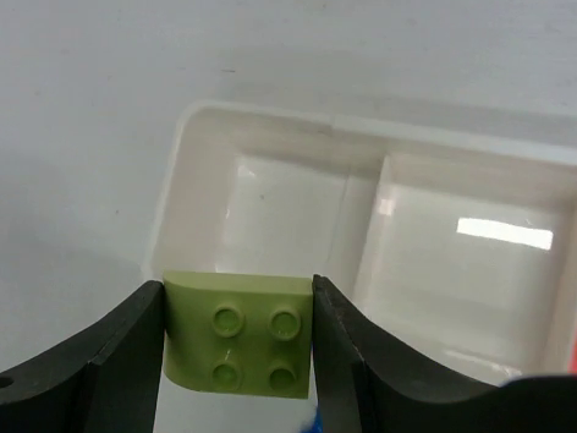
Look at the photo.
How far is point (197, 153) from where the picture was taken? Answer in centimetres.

Approximately 24.7 cm.

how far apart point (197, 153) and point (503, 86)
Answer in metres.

Approximately 0.160 m.

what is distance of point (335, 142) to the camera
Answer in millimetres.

Approximately 229 mm.

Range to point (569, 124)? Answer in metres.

Approximately 0.243 m.

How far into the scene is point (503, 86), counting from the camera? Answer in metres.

Approximately 0.253 m.

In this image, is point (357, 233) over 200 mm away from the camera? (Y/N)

Y.

